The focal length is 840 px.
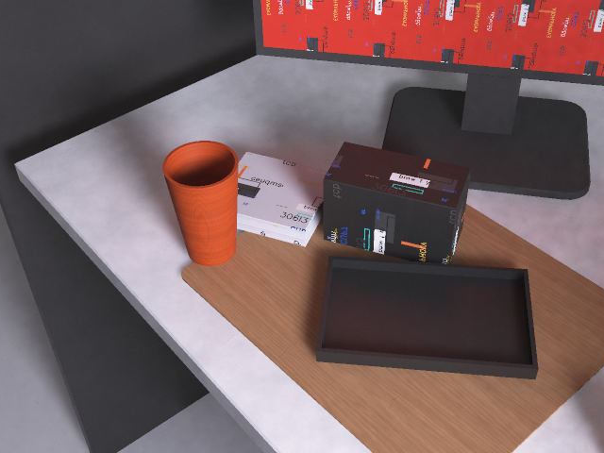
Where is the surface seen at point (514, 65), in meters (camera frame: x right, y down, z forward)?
(0.218, -0.165, 0.861)

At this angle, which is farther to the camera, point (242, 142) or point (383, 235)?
point (242, 142)

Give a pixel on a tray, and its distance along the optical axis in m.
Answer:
[427,317], 0.751 m

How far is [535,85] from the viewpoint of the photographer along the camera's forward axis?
1023 millimetres

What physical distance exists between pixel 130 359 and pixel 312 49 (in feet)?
2.250

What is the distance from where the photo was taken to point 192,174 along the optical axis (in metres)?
0.792

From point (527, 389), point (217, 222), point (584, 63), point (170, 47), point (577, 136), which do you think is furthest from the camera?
point (170, 47)

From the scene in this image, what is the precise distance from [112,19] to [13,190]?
246 mm

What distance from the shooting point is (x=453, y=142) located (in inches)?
36.36

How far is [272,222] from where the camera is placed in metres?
0.819

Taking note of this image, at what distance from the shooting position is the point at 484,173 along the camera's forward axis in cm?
88.4

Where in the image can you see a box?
(394, 203)

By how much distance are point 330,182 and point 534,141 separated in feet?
0.907

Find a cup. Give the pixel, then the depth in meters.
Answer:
[205, 204], 0.742 meters

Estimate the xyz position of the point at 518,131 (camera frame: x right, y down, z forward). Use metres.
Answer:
(0.241, -0.105, 0.935)

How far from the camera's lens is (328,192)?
2.575 feet

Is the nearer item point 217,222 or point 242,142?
point 217,222

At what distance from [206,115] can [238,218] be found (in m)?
0.209

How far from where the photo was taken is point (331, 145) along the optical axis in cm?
94.6

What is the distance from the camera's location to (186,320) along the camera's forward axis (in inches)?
30.00
